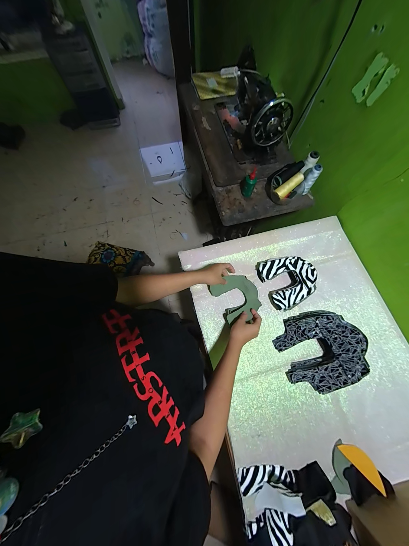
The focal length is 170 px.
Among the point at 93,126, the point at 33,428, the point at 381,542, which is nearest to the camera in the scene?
the point at 33,428

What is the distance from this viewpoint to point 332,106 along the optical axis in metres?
0.59

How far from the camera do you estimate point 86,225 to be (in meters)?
1.49

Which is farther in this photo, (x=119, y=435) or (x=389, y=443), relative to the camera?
(x=389, y=443)

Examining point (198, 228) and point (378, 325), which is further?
point (198, 228)

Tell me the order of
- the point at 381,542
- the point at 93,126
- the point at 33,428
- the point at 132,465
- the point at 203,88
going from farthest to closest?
1. the point at 93,126
2. the point at 203,88
3. the point at 381,542
4. the point at 132,465
5. the point at 33,428

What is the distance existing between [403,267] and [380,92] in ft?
1.55

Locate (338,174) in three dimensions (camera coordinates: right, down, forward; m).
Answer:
(0.471, -0.346, 0.608)

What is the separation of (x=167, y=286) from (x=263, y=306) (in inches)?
12.92

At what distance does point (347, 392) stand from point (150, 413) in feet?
1.98

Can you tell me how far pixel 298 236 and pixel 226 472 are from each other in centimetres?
127.2

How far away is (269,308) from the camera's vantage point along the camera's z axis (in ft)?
1.86

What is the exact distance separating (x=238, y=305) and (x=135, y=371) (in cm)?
41.5

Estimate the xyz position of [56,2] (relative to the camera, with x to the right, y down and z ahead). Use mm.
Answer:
(-1060, -1929, 1236)

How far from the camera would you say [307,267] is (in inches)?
21.00

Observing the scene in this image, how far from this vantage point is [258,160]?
729mm

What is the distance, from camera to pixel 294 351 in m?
0.52

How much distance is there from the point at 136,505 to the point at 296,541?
1.728 feet

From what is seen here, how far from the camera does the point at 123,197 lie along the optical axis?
5.283 feet

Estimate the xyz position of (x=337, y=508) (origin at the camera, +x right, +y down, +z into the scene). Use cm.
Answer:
(31.2, 55.0, 40.5)

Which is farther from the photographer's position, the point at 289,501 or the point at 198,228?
the point at 198,228

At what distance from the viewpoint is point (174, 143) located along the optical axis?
5.789 feet

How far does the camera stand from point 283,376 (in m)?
0.51
